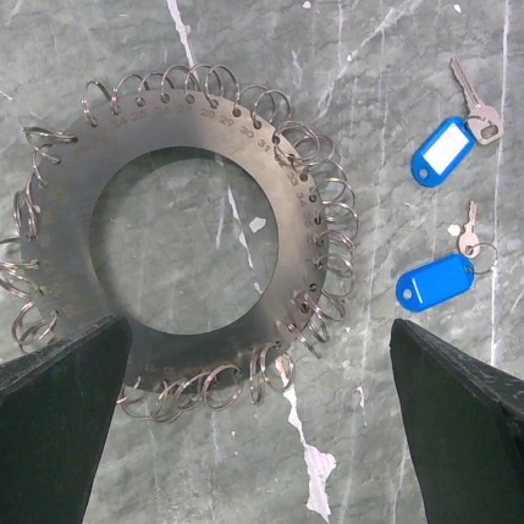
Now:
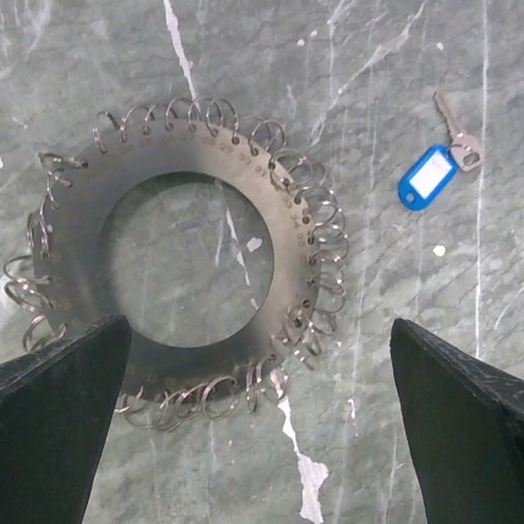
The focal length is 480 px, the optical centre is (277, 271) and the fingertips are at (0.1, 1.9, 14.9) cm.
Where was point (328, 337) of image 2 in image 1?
[336, 322]
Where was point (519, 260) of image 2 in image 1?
out of view
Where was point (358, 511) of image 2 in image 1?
[367, 502]
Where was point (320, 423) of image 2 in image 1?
[328, 412]
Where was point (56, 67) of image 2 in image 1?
[42, 33]
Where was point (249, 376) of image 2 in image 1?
[253, 365]
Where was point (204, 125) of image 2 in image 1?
[203, 95]
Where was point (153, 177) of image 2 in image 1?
[148, 153]
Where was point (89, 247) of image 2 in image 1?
[81, 228]
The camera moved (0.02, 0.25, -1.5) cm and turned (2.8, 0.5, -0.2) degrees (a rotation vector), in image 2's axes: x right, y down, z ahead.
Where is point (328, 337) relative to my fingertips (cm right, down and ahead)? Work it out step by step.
Match in image 1: (336, 322)
Lens distortion: small
Without the rotation = (336, 322) rotated by (-2.8, -0.5, 0.2) degrees = (332, 346)
Shift in y = 346 − 337 = 9 px, too small to triangulate
Estimated depth ≈ 25.9 cm
Right of the camera = (x − centre x) × depth / focal length = (328 − 277) × 25.9 / 480 = 2.8 cm
Down from the camera = (y − centre y) × depth / focal length = (337 − 271) × 25.9 / 480 = 3.6 cm
Offset = (right, down, depth) − fingertips = (2.8, 3.6, 25.9) − (0.1, 1.9, 14.9) = (2.7, 1.7, 11.0) cm
Between the fingers? no
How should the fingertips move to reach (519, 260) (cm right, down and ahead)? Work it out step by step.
Match in image 1: out of view, so can't triangulate
Estimated depth ≈ 29.8 cm
Right of the camera ≈ 15.2 cm
Down from the camera ≈ -0.7 cm
Offset = (right, down, depth) − fingertips = (15.2, -0.7, 29.8) − (0.1, 1.9, 14.9) = (15.1, -2.6, 14.9) cm
Between the fingers? no
